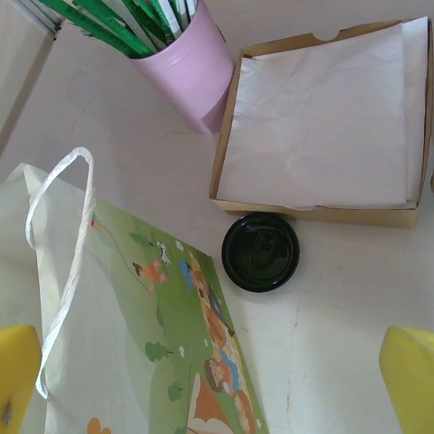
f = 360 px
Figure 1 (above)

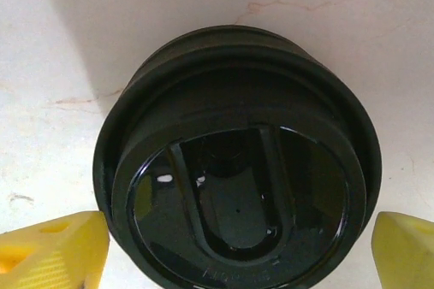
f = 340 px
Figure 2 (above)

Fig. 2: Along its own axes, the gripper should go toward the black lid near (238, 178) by 0.1 cm left and 1.7 cm up.
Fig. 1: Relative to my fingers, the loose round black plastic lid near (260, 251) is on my right.
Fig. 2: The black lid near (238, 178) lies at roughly 8.8 cm from the camera.
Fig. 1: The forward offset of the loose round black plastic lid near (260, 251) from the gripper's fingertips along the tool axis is 27.9 cm.
